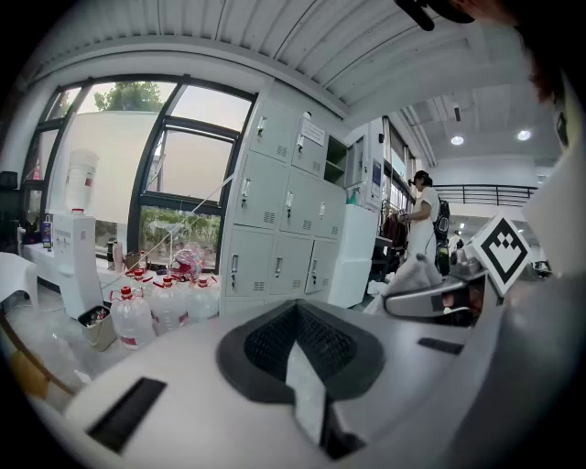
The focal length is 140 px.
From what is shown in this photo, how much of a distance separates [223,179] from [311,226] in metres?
1.104

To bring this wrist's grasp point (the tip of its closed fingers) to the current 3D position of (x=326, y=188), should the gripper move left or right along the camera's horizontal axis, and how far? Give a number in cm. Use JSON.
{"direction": "right", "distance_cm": 25.6}

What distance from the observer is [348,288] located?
1250 millimetres

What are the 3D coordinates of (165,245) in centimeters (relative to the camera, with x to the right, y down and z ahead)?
(-140.3, 13.1, 118.2)

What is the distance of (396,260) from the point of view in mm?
2438

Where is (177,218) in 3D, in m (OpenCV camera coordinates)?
(-1.198, -0.160, 1.167)

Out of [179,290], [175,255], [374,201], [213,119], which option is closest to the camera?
[179,290]

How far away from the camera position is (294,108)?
1.347 meters

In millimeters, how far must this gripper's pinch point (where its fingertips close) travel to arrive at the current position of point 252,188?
787

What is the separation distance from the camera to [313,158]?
97.5 cm

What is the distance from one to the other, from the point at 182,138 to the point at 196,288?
1540 millimetres

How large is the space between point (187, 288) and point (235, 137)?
5.124ft

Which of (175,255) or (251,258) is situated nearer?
(251,258)

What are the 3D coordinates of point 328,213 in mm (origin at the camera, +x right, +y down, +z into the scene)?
(282, -165, 1103)

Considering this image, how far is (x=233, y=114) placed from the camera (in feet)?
4.081

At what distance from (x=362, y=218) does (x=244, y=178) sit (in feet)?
3.595

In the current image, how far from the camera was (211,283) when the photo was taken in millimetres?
955

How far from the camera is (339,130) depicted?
171.5 centimetres

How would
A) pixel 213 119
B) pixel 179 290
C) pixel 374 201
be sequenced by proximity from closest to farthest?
pixel 179 290, pixel 213 119, pixel 374 201

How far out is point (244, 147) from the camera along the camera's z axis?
724 mm

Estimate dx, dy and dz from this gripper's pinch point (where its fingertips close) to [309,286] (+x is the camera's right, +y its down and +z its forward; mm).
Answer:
(115, 370, 961)

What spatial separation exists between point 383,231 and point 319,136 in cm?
256.4

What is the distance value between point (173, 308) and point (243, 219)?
0.809 meters

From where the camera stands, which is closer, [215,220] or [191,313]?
[191,313]

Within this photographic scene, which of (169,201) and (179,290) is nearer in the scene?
(179,290)

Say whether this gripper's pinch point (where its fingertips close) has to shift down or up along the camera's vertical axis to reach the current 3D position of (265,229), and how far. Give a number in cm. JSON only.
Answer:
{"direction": "up", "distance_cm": 8.2}

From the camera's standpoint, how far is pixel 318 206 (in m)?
1.042
